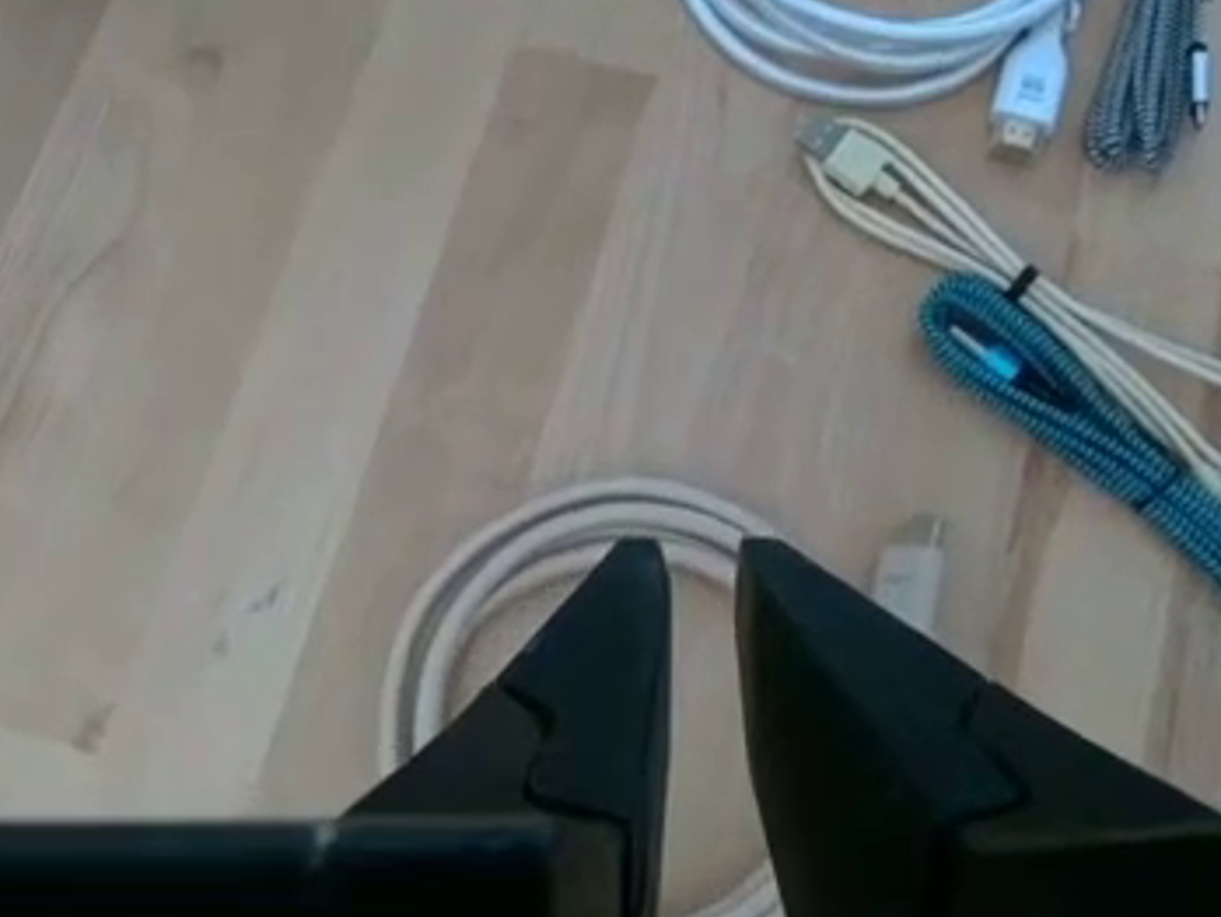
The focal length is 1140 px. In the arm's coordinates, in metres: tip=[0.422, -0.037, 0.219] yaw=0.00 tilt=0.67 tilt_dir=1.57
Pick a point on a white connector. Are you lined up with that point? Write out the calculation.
White connector: at (1033, 75)
Spot straight below the gripper: (624, 691)
Offset right in the image ≈ 0.130 m
Offset up in the image ≈ 0.186 m
Image right, in the arm's axes = (cos(yaw), sin(yaw)) = (cos(0.00), sin(0.00)) = (1.000, 0.000)
Image up, in the arm's axes = (-sin(yaw), cos(yaw)) = (0.000, 1.000)
Move = offset right * image right + offset up * image up = 0.130 * (1.000, 0.000) + 0.186 * (0.000, 1.000) = (0.130, 0.186) m
New position = tip + move = (0.422, -0.037) + (0.130, 0.186) = (0.552, 0.149) m
Distance to move = sqrt(0.130^2 + 0.186^2) = 0.227 m
Lined up (within 0.02 m)? 0.227 >= 0.02, so no
